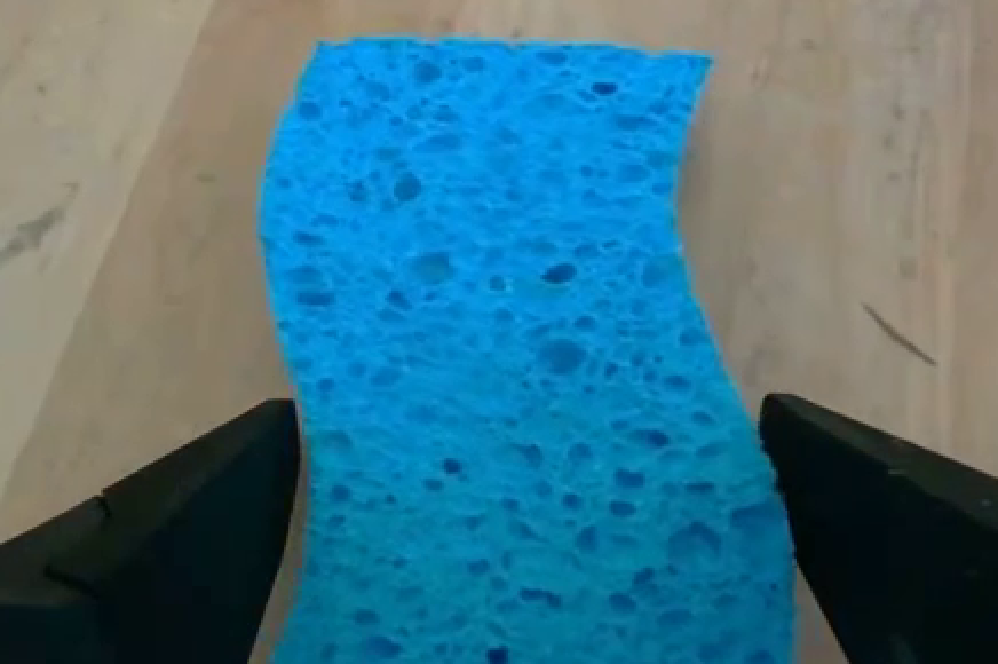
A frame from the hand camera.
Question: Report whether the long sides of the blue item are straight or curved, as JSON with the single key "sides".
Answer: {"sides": "curved"}

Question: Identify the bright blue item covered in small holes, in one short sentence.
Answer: It is a sponge.

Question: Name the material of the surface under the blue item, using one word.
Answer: Wood

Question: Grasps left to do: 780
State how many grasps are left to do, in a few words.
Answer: 780 grasps left

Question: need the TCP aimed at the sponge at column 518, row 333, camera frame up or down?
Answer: up

